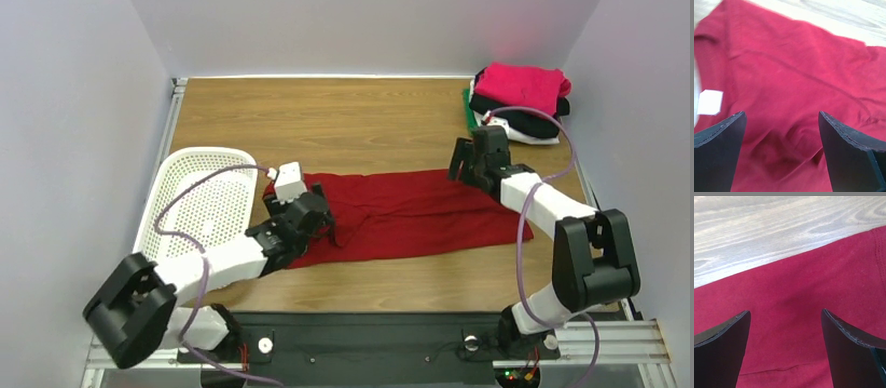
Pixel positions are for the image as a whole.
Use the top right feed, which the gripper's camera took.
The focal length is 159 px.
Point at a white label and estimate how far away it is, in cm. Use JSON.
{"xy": [710, 102], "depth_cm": 18.7}
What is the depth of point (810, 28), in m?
0.24
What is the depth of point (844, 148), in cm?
8.5
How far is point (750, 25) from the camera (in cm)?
22.1
